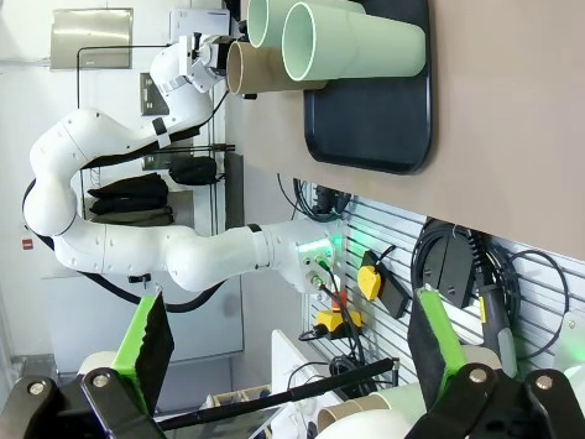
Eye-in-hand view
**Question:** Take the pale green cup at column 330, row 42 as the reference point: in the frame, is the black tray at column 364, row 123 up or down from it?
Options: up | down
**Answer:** down

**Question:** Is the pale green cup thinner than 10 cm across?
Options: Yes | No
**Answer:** Yes

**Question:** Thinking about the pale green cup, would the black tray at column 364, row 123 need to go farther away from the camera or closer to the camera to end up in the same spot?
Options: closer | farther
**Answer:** closer

